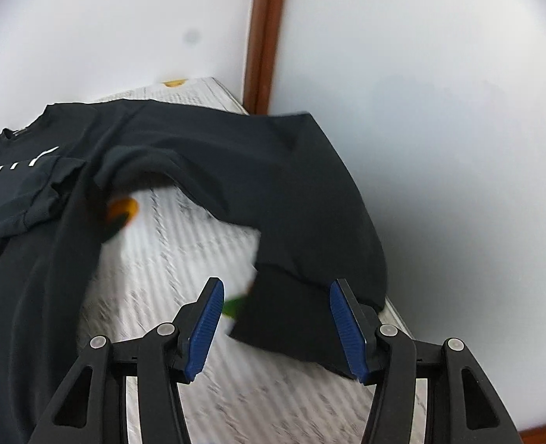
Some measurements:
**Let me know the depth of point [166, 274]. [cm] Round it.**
Looking through the camera, point [166, 274] is about 19 centimeters away.

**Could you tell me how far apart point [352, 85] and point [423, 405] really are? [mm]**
The distance of point [352, 85] from point [423, 405] is about 383 millimeters.

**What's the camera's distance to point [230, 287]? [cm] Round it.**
Point [230, 287] has a depth from the camera of 19 centimeters.

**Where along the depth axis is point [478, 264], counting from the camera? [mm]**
The camera sees point [478, 264] at a depth of 195 millimeters.

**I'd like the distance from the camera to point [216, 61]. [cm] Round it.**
The distance from the camera to point [216, 61] is 45 centimeters.

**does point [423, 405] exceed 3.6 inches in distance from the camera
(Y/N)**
Y

